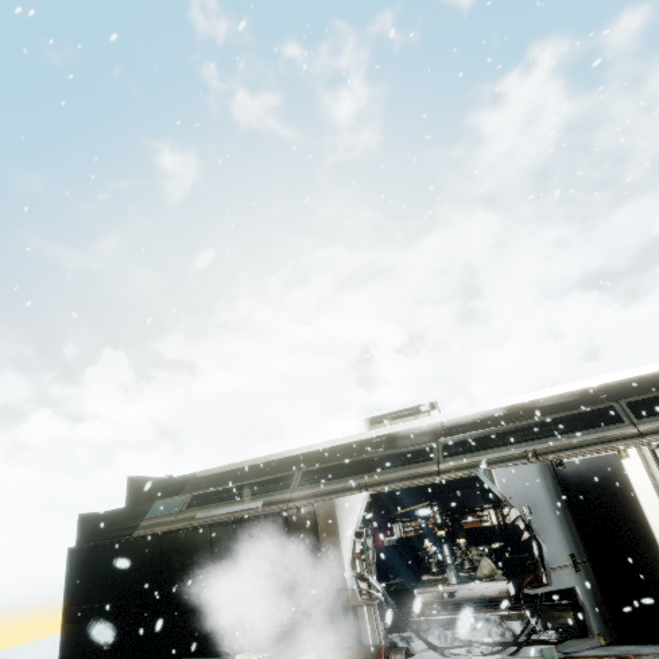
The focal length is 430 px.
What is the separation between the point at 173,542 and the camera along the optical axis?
1071cm

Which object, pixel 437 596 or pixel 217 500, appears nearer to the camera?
pixel 437 596

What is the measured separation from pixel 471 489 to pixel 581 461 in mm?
8802

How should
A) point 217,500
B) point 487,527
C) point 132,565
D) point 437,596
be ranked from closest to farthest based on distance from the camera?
point 132,565 < point 437,596 < point 487,527 < point 217,500

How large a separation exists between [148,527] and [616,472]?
1106 cm

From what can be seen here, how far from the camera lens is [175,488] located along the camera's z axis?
14.3 meters

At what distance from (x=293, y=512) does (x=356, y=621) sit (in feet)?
8.02

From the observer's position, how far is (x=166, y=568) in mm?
10559

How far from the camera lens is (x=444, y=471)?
9.13m

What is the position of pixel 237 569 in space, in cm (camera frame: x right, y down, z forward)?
(-213, 554, 979)

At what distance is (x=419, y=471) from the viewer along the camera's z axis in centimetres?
940

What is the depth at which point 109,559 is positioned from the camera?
11.3 m

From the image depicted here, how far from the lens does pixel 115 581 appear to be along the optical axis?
11.1 m

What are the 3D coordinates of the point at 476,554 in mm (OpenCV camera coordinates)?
(5007, 7871, 15360)

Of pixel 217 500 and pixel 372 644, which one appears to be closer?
pixel 372 644

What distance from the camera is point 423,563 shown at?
1603 cm

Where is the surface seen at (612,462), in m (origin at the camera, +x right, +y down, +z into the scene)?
(4.84, 2.35, 7.80)

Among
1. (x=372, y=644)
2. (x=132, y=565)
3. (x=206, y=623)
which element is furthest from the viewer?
(x=132, y=565)

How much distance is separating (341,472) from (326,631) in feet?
21.1

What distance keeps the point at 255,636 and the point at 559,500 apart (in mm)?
6761

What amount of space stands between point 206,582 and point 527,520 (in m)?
7.22

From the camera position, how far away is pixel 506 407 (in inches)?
447
